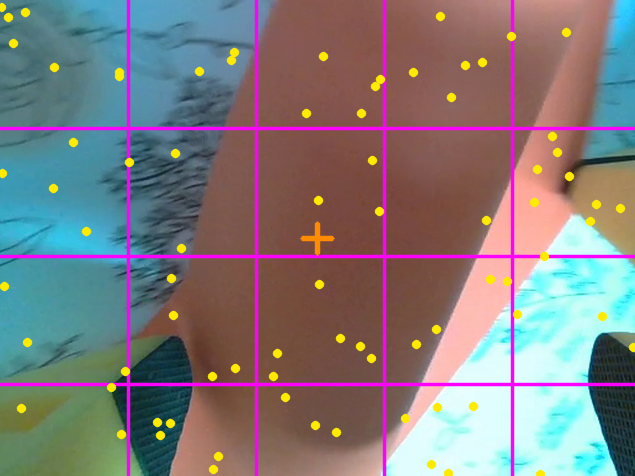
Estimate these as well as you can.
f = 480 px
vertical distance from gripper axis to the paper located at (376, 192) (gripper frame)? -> I'd say 2.0 cm up.
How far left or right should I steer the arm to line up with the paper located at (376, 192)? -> Estimate: 0.3 cm to the left.
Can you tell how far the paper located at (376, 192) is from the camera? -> 11.4 cm, roughly.
